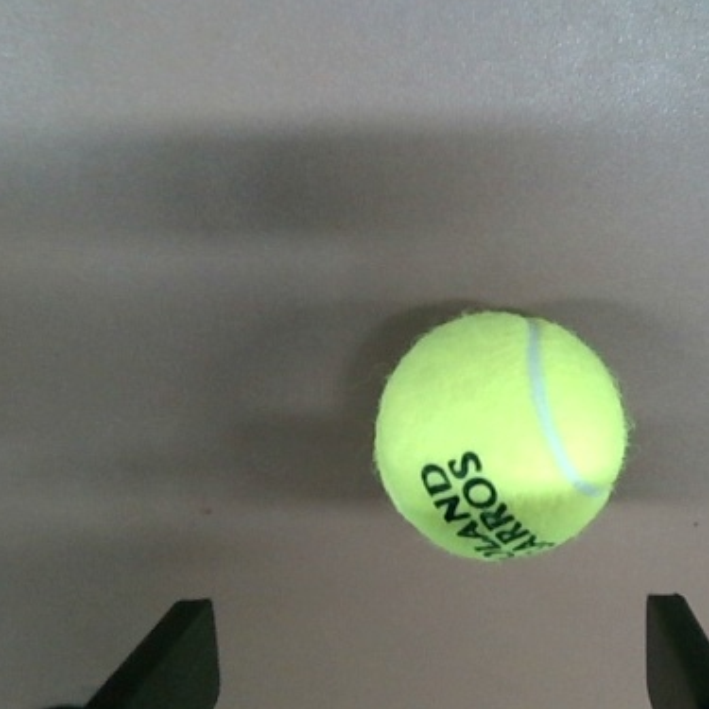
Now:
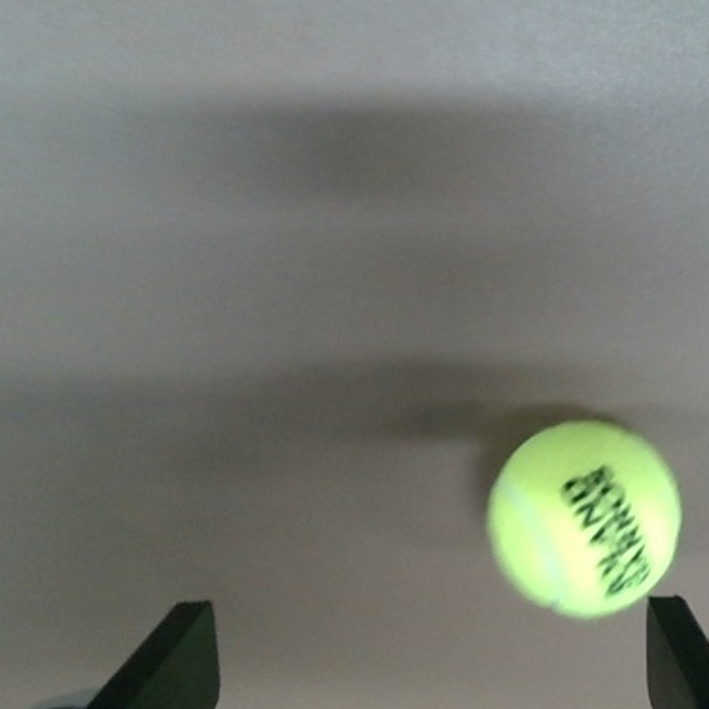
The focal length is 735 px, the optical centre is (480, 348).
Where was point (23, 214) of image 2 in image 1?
[384, 98]
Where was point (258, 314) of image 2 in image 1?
[681, 225]
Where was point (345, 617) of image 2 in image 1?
out of view
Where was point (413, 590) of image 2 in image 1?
out of view
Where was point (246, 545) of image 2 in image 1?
[617, 532]
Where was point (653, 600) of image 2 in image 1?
on the gripper
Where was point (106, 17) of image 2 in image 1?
out of view
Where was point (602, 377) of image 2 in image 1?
out of view
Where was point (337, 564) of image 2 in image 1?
out of view
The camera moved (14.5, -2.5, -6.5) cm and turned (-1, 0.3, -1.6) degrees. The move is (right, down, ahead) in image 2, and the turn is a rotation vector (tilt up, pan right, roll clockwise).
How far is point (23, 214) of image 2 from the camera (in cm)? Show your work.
In image 1: (384, 98)
Lens distortion: small
Without the rotation = (384, 98) rotated by (1, -0.3, 1.6) degrees = (387, 81)
Disparity in x = 387 - 23 = 364 px
Pixels from centre = 387 - 480 = -93 px
Depth = (focal length * move right - pixels from centre * move ahead) / disparity = (735 * 14.5 - (-93) * (-6.5)) / 364 = (10657.5 - 604.5) / 364 = 10053 / 364 = 27.6 cm
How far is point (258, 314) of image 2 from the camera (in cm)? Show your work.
In image 1: (681, 225)
Lens distortion: small
Without the rotation = (681, 225) rotated by (1, -0.3, 1.6) degrees = (681, 218)
Disparity in x = 681 - 258 = 423 px
Pixels from centre = 681 - 480 = 201 px
Depth = (focal length * move right - pixels from centre * move ahead) / disparity = (735 * 14.5 - 201 * (-6.5)) / 423 = (10657.5 - (-1306.5)) / 423 = 11964 / 423 = 28.3 cm
